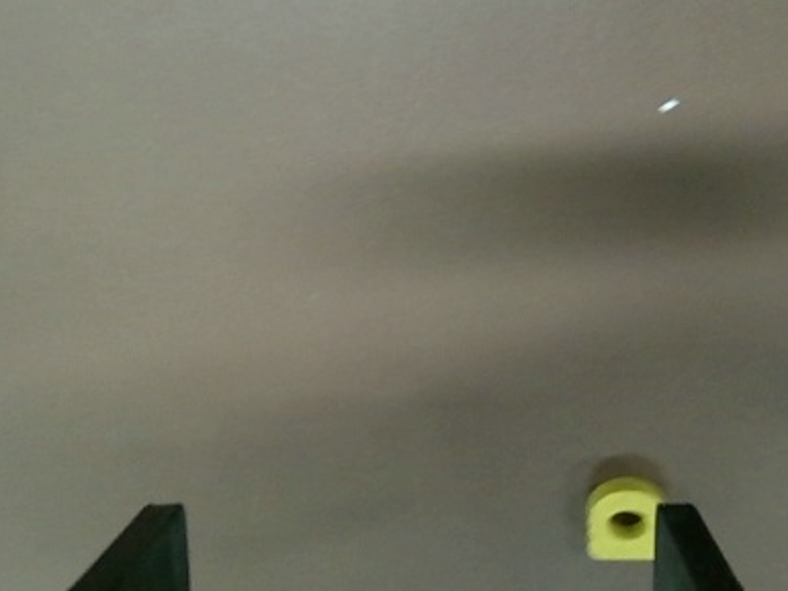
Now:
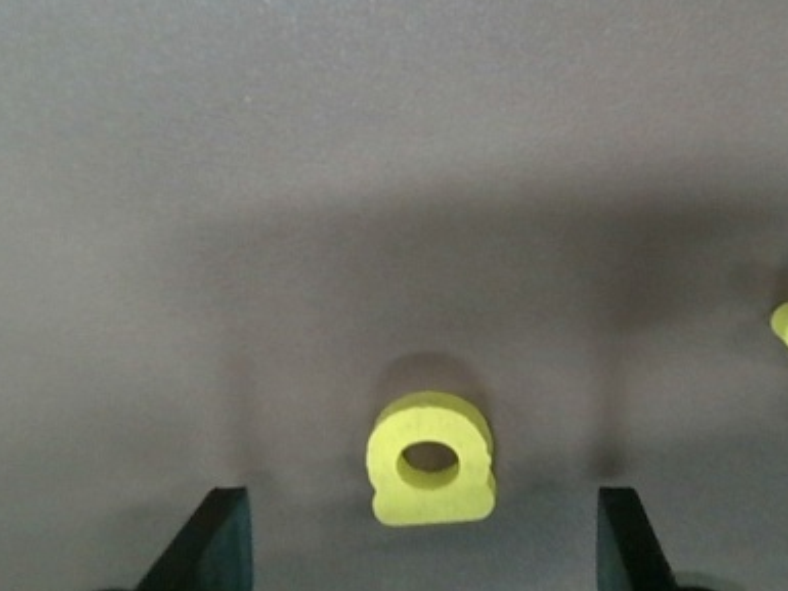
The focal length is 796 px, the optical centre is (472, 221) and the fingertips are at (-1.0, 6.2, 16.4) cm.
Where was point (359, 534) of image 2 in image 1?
[572, 562]
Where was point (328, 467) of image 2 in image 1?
[554, 518]
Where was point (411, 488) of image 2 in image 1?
[614, 538]
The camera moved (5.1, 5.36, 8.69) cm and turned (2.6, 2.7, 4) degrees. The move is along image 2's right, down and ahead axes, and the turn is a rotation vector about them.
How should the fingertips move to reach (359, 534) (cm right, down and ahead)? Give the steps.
In image 1: (572, 562)
Lens distortion: small
With the camera's turn undone = (572, 562) rotated by (-2.6, -2.7, -4) degrees = (561, 597)
Disparity in x = 561 - 359 = 202 px
Pixels from centre = 561 - 472 = 89 px
Depth = (focal length * move right - pixels from centre * move ahead) / disparity = (796 * 5.1 - 89 * 8.69) / 202 = (4059.6 - 773.41) / 202 = 3286.19 / 202 = 16.3 cm
Right of the camera = (x - centre x) * depth / focal length = (359 - 472) * 16.3 / 796 = -2.3 cm
Down from the camera = (y - centre y) * depth / focal length = (534 - 221) * 16.3 / 796 = 6.4 cm
Offset = (right, down, depth) - fingertips = (-2.3, 6.4, 16.3) - (-1.0, 6.2, 16.4) = (-1.3, 0.2, -0.1) cm
Between the fingers? yes
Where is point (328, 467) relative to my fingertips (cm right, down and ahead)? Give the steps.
In image 1: (554, 518)
Lens distortion: small
With the camera's turn undone = (554, 518) rotated by (-2.6, -2.7, -4) degrees = (539, 553)
Disparity in x = 539 - 328 = 211 px
Pixels from centre = 539 - 472 = 67 px
Depth = (focal length * move right - pixels from centre * move ahead) / disparity = (796 * 5.1 - 67 * 8.69) / 211 = (4059.6 - 582.23) / 211 = 3477.37 / 211 = 16.5 cm
Right of the camera = (x - centre x) * depth / focal length = (328 - 472) * 16.5 / 796 = -3.0 cm
Down from the camera = (y - centre y) * depth / focal length = (467 - 221) * 16.5 / 796 = 5.1 cm
Offset = (right, down, depth) - fingertips = (-3.0, 5.1, 16.5) - (-1.0, 6.2, 16.4) = (-2.0, -1.1, 0.1) cm
Between the fingers? maybe
